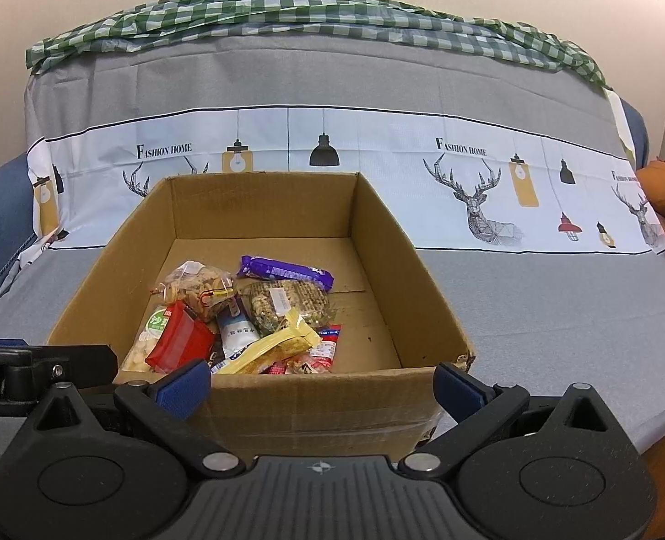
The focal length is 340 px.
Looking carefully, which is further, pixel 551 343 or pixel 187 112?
pixel 187 112

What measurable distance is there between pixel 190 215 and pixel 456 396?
0.449 m

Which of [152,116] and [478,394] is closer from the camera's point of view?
[478,394]

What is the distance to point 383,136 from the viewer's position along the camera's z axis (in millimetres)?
645

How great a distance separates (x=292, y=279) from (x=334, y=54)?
1.645 feet

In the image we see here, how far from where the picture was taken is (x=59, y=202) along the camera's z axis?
21.32 inches

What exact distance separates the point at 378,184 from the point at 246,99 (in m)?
0.308

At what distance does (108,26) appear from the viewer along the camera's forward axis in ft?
1.474

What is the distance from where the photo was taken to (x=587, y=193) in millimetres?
686

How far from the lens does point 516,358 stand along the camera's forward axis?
1.196ft

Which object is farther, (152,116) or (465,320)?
(152,116)

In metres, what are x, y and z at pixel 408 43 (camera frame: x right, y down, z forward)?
(0.171, -0.499, 0.617)

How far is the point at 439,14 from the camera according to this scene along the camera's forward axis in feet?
2.038

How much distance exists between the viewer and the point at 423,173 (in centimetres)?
65.0

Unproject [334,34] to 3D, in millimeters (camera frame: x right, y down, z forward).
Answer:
(8, -487, 584)

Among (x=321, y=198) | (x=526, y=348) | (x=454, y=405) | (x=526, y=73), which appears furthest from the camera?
(x=526, y=73)

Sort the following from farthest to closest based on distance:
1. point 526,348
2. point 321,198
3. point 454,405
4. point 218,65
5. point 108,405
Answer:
point 218,65, point 321,198, point 526,348, point 454,405, point 108,405

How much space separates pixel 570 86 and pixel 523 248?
0.605m

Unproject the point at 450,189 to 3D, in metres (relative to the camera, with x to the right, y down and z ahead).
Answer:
(0.238, -0.163, 0.648)

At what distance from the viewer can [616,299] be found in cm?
46.9

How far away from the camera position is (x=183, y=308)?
30.1 cm

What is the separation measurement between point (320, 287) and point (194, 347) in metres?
0.147

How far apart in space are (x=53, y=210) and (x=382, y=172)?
0.671m
